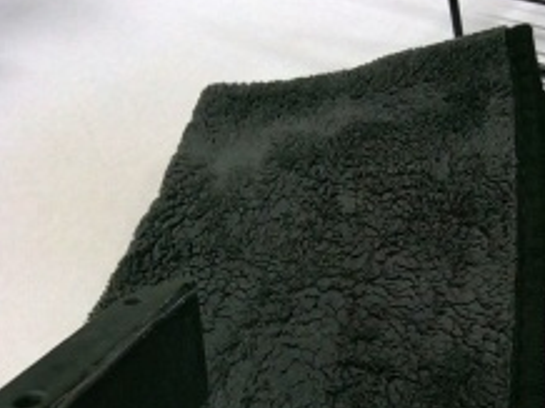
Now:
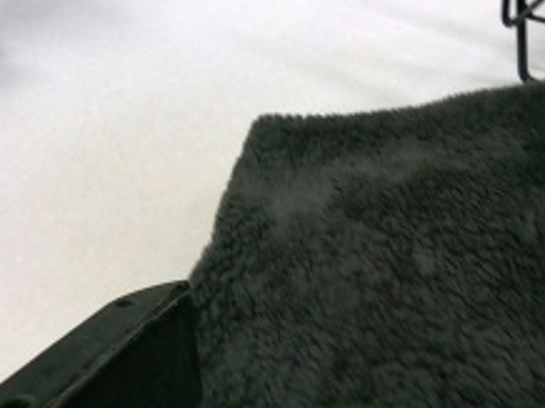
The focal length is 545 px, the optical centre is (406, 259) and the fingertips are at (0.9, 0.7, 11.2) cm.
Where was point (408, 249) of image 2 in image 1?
[333, 192]
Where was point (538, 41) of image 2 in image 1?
[477, 13]
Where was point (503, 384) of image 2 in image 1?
[407, 300]
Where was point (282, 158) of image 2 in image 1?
[227, 122]
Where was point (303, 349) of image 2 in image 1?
[233, 281]
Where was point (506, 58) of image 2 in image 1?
[446, 30]
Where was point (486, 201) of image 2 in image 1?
[407, 147]
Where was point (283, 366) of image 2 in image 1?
[214, 297]
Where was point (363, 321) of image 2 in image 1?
[288, 255]
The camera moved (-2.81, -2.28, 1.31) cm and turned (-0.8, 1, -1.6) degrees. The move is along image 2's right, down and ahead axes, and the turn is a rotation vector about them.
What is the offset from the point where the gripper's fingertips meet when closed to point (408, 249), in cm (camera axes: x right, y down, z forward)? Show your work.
In image 1: (333, 192)
Lens distortion: small
Without the rotation = (333, 192) rotated by (0.8, -1, 1.6) degrees = (325, 182)
Disparity in x = 325 − 408 = -83 px
Pixels from centre = 325 − 406 = -81 px
Depth = (focal length × move right − pixels from centre × move ahead) ÷ disparity = (545 × (-2.81) − (-81) × 1.31) ÷ (-83) = (-1531.45 − (-106.11)) ÷ (-83) = -1425.34 ÷ (-83) = 17.2 cm
Right of the camera = (x − centre x) × depth ÷ focal length = (408 − 406) × 17.2 ÷ 545 = 0.1 cm
Down from the camera = (y − centre y) × depth ÷ focal length = (249 − 259) × 17.2 ÷ 545 = -0.3 cm
From the fingertips = (right, down, depth) − fingertips = (0.1, -0.3, 17.2) − (0.9, 0.7, 11.2) = (-0.8, -1.0, 6.0) cm
Between the fingers? no
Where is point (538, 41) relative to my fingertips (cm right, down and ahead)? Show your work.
In image 1: (477, 13)
Lens distortion: small
Without the rotation = (477, 13) rotated by (0.8, -1, 1.6) degrees = (475, 6)
Disparity in x = 475 − 538 = -63 px
Pixels from centre = 475 − 406 = 69 px
Depth = (focal length × move right − pixels from centre × move ahead) ÷ disparity = (545 × (-2.81) − 69 × 1.31) ÷ (-63) = (-1531.45 − 90.39) ÷ (-63) = -1621.84 ÷ (-63) = 25.7 cm
Right of the camera = (x − centre x) × depth ÷ focal length = (538 − 406) × 25.7 ÷ 545 = 6.2 cm
Down from the camera = (y − centre y) × depth ÷ focal length = (41 − 259) × 25.7 ÷ 545 = -10.3 cm
From the fingertips = (right, down, depth) − fingertips = (6.2, -10.3, 25.7) − (0.9, 0.7, 11.2) = (5.3, -11.0, 14.5) cm
Between the fingers? no
